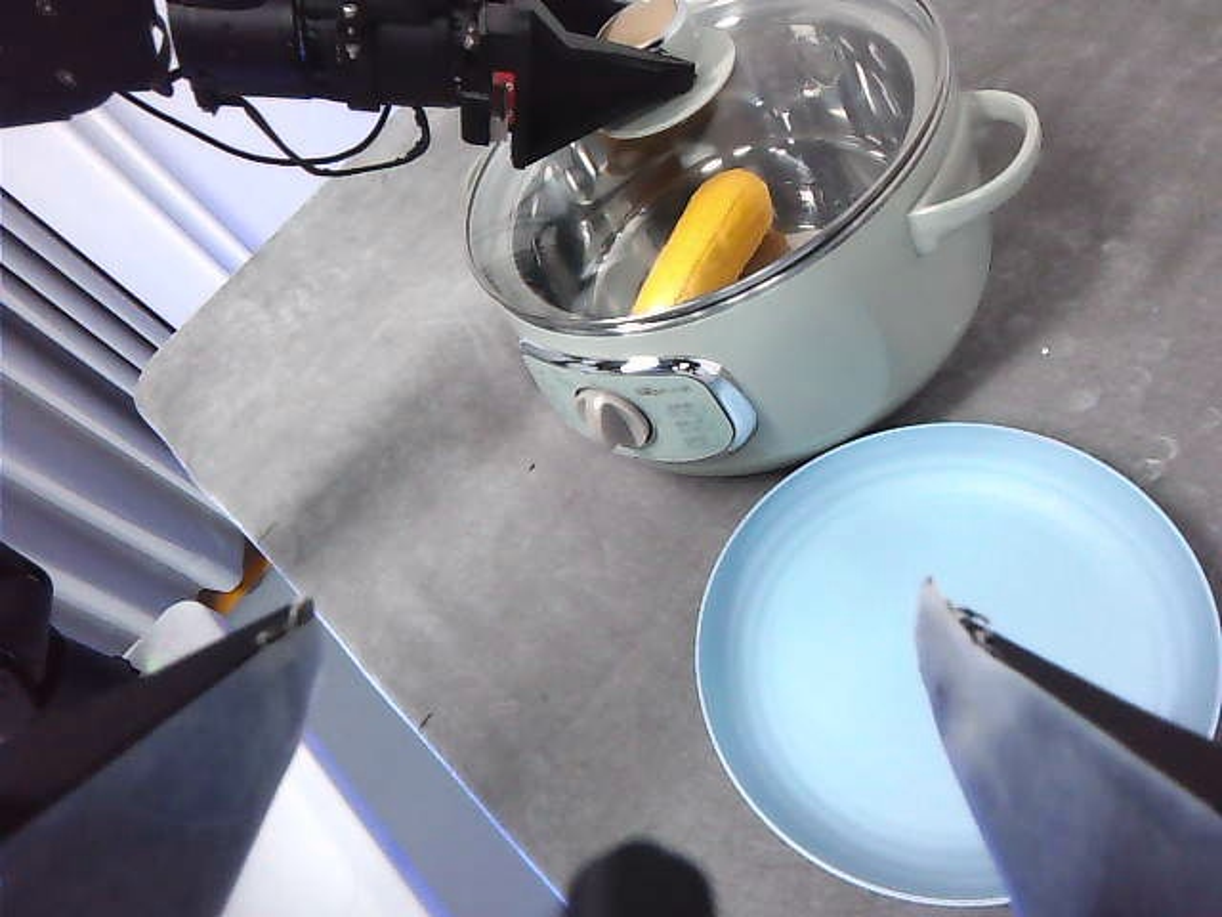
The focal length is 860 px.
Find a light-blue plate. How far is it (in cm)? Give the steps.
Position in the image: (1024, 526)
Edges: (753, 805), (1139, 489)
Apparent size = sqrt((1139 - 753)^2 + (805 - 489)^2) = 499 px
Actual size ≈ 19.8 cm
Distance from the camera = focal length * actual size / apparent size = 860 * 19.8 / 499 = 34.1 cm
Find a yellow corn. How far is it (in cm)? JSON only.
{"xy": [722, 224], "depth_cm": 44.7}
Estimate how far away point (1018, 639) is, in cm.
35.1
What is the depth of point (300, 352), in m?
0.718
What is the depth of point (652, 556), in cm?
45.7
